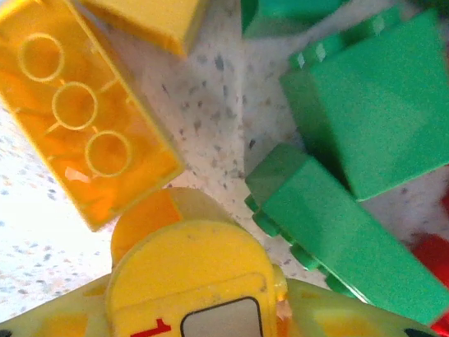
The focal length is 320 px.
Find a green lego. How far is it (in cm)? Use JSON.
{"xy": [297, 199], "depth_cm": 8.6}
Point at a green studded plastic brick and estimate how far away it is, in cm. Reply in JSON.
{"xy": [370, 92], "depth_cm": 7.9}
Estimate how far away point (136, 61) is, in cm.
10.7
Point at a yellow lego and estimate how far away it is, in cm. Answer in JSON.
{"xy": [54, 69], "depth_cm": 9.0}
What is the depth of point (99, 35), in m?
0.093
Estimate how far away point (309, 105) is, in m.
0.090
